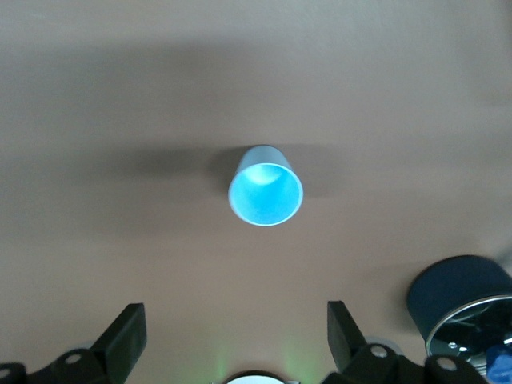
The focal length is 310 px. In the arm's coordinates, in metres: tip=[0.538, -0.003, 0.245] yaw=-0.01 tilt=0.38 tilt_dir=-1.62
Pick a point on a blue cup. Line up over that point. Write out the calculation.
Blue cup: at (266, 194)
Spot straight below the gripper: (248, 164)
Offset right in the image ≈ 0.020 m
Offset up in the image ≈ -0.060 m
Image right, in the arm's axes = (cos(yaw), sin(yaw)) = (cos(-0.01), sin(-0.01)) = (1.000, -0.010)
Image up, in the arm's axes = (-sin(yaw), cos(yaw)) = (0.010, 1.000)
Move = offset right * image right + offset up * image up = 0.020 * (1.000, -0.010) + (-0.060) * (0.010, 1.000) = (0.019, -0.060) m
Target = tip + move = (0.538, -0.003) + (0.019, -0.060) = (0.557, -0.063) m
Distance to move = sqrt(0.019^2 + (-0.060)^2) = 0.063 m
Lined up before the move (within 0.02 m)? 0.063 >= 0.02, so no
